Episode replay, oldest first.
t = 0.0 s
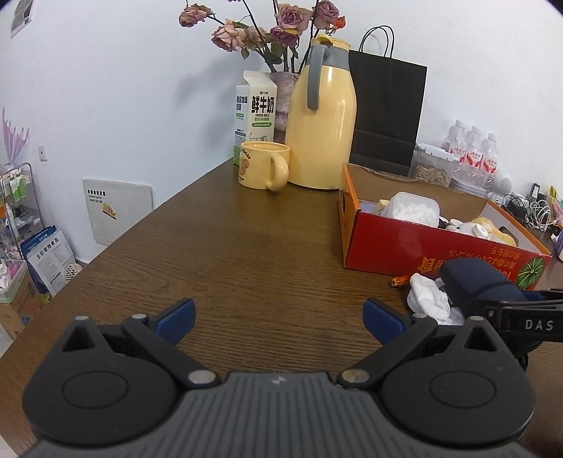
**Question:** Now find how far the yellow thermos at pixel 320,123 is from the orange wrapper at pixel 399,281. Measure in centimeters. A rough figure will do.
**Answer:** 33 centimeters

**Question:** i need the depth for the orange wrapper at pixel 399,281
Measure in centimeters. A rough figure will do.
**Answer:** 26 centimeters

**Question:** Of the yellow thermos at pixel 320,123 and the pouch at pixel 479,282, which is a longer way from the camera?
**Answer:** The yellow thermos

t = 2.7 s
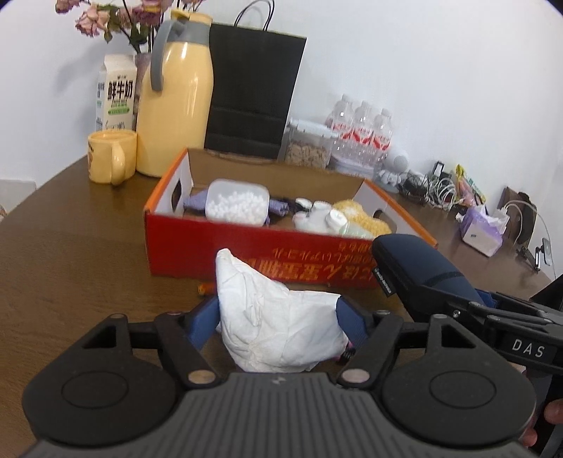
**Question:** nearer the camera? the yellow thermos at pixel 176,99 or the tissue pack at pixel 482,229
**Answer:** The yellow thermos

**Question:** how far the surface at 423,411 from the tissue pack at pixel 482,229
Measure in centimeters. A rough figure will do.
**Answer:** 65 centimeters

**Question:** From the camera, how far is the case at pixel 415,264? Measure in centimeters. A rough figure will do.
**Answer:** 18 centimeters

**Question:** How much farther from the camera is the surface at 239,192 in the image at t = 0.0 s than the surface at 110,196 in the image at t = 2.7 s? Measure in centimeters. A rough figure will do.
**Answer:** 12 centimeters

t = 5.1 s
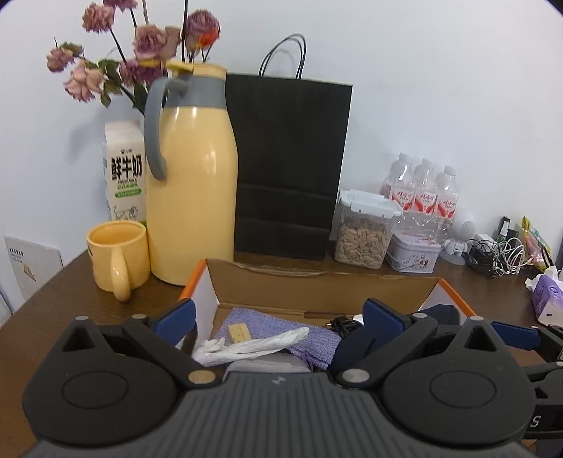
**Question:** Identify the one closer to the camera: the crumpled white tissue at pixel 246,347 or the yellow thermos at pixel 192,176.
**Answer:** The crumpled white tissue

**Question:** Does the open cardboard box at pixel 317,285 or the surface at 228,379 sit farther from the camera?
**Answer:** The open cardboard box at pixel 317,285

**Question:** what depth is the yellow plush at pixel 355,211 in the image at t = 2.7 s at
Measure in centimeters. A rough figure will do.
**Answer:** 34 centimeters

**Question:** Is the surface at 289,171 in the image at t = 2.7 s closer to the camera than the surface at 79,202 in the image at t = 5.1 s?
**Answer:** Yes

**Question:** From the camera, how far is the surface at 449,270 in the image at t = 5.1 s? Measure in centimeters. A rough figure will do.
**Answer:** 52 centimeters

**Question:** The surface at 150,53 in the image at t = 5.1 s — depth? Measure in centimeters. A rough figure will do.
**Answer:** 28 centimeters

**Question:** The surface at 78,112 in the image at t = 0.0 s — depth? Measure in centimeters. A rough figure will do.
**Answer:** 78 centimeters

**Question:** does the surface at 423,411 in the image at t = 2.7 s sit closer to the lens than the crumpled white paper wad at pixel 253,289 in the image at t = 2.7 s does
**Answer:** Yes

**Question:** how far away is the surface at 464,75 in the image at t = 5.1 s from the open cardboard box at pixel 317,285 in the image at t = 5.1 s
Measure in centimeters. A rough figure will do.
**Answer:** 63 centimeters

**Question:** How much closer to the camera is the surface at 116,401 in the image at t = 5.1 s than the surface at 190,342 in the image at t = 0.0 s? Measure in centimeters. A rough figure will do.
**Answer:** 14 centimeters

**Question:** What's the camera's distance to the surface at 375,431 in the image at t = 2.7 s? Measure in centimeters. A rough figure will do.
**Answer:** 4 centimeters

